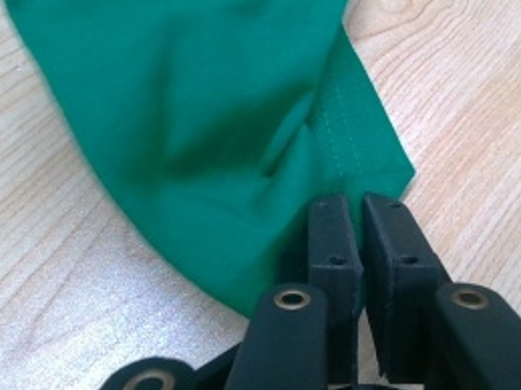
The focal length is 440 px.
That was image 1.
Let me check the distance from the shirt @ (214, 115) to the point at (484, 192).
0.085 m

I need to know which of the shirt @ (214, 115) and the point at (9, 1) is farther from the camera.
The point at (9, 1)

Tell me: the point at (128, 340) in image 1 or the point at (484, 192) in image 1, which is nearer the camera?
The point at (128, 340) in image 1

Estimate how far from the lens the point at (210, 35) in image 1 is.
0.124 m

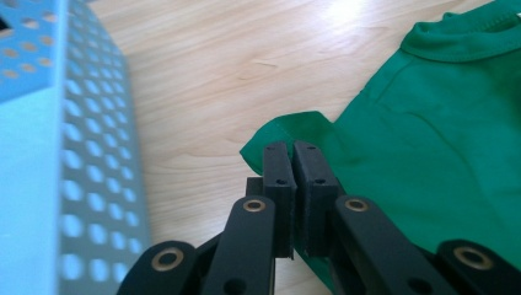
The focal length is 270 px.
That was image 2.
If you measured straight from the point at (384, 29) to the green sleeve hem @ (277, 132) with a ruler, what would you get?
0.135 m

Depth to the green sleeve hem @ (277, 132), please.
0.180 m

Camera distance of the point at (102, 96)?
0.168 m

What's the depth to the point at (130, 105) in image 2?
0.214 m

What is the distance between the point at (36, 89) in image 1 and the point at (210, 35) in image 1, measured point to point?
0.048 m

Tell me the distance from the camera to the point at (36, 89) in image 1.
0.124 m

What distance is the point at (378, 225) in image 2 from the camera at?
0.063 m

